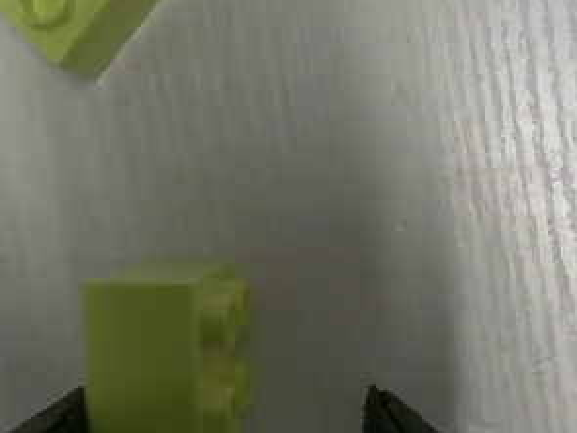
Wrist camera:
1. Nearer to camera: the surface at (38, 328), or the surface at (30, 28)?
The surface at (30, 28)
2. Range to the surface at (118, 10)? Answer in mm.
139 mm
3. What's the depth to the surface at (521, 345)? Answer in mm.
145 mm
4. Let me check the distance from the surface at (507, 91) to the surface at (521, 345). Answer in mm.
47 mm
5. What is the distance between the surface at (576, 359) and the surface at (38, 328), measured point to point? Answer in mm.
108 mm
